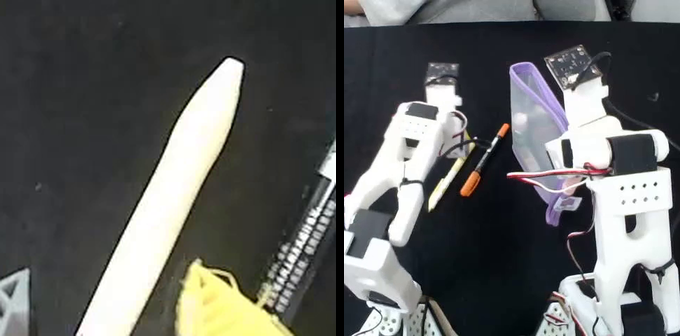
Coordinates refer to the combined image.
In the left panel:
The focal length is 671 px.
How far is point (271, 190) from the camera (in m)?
0.152
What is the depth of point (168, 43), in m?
0.146
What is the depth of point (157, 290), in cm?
15.6
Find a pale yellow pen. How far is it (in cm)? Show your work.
Position in the image: (163, 204)
Edge pixels: (101, 279), (147, 301)
Size in pixels = √((147 - 101)² + (301 - 279)²) = 51 px
Real size ≈ 1.1 cm
Depth = focal length · real size / size in pixels = 671 · 1.1 / 51 = 14.5 cm
